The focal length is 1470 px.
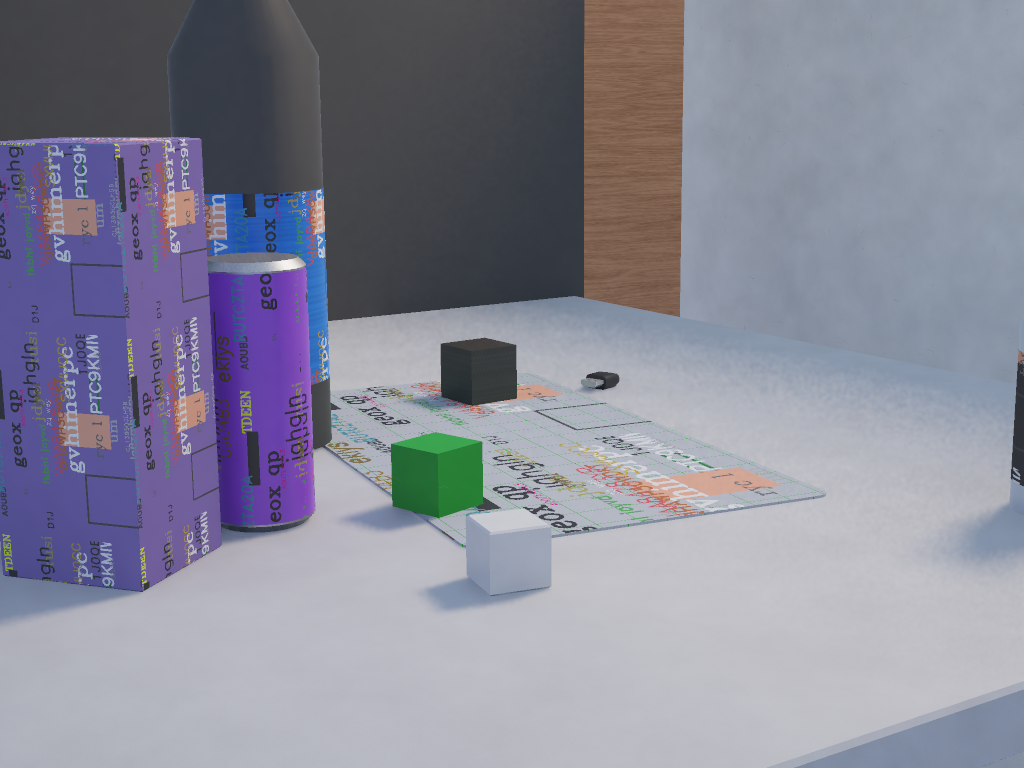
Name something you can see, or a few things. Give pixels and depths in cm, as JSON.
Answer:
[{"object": "block", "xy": [508, 552], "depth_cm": 63.1}, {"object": "can", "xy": [262, 390], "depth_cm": 70.8}]

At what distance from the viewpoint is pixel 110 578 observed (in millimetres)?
645

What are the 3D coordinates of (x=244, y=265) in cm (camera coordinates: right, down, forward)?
(-12.7, -5.6, 69.8)

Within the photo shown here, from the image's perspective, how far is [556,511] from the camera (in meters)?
0.752

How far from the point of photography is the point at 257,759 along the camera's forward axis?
481mm

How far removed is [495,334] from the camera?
129.5 cm

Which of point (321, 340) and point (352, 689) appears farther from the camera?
point (321, 340)

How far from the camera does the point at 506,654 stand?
1.864 feet

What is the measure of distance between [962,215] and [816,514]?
624 mm

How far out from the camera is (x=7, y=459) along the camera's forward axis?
651mm

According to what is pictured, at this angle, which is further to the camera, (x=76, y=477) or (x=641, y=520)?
(x=641, y=520)

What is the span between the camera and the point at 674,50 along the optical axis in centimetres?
327.9

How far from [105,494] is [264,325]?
11.6cm

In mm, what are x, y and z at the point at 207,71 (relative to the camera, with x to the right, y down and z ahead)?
(-171, -175, 823)

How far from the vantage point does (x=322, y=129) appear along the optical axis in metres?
1.341

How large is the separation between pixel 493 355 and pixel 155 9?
1.565 feet

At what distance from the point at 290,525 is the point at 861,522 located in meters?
0.285

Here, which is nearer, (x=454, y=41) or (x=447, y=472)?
(x=447, y=472)
